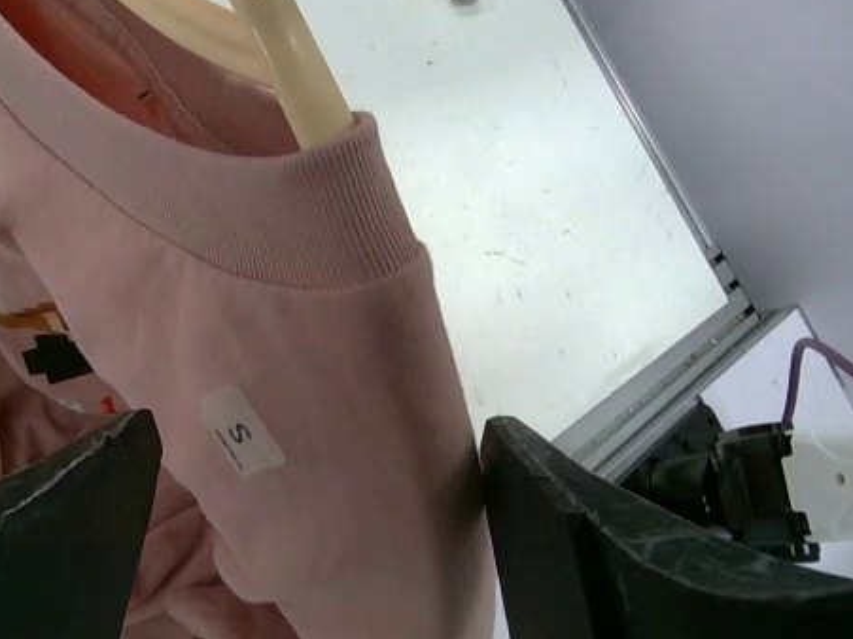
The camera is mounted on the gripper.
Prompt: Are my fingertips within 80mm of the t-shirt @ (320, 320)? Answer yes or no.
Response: Yes.

